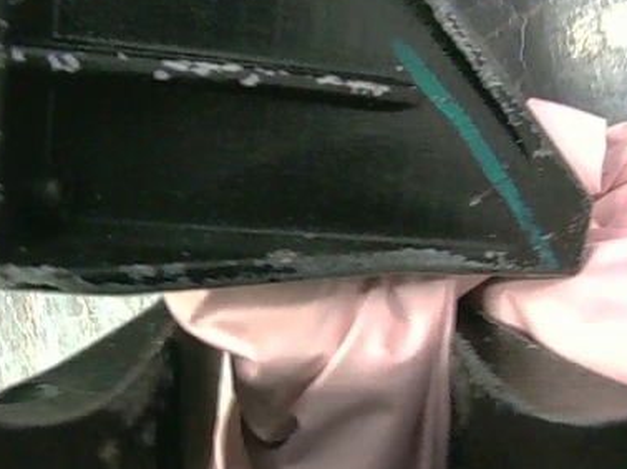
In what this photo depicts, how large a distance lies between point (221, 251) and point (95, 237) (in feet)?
0.048

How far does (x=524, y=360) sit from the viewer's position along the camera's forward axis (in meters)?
0.087

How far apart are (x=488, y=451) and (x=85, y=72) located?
62 mm

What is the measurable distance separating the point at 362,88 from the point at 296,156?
12 mm

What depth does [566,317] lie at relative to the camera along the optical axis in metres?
0.105

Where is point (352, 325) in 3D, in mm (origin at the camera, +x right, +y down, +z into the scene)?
(6, 15, 107)

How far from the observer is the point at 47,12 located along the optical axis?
66 millimetres

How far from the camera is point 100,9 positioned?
0.069 metres

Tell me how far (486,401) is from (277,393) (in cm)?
4.2

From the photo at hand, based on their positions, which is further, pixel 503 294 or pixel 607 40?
pixel 607 40

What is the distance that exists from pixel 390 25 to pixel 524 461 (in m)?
0.052

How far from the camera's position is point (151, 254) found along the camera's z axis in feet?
0.249

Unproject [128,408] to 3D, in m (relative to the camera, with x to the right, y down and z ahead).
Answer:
(-0.021, 0.020, 0.076)

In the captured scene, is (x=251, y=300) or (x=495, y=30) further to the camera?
(x=495, y=30)

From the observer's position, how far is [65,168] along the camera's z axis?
0.072 meters

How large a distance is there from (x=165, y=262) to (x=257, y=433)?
0.050m

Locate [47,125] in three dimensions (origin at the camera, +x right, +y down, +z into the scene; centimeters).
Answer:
(-2.9, -1.2, 6.9)

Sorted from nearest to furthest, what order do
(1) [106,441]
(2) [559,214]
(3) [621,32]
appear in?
(1) [106,441] → (2) [559,214] → (3) [621,32]

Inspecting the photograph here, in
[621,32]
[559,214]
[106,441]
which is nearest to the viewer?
[106,441]

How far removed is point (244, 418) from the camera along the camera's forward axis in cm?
11.4

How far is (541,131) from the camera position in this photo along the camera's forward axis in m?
0.091

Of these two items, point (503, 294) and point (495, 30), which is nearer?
point (503, 294)

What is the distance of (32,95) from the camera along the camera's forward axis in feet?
0.215
